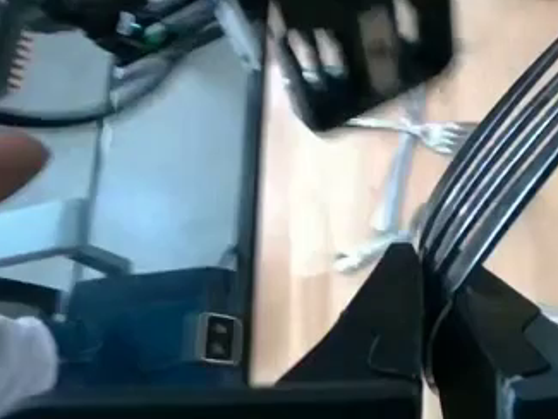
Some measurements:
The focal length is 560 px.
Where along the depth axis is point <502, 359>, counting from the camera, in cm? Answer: About 6.1 centimeters
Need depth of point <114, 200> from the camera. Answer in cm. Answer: About 249.9 centimeters
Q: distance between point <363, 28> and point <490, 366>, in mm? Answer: About 118 millimeters
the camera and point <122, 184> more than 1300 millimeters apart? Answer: Yes
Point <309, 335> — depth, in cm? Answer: About 51.7 centimeters
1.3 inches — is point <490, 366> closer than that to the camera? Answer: No
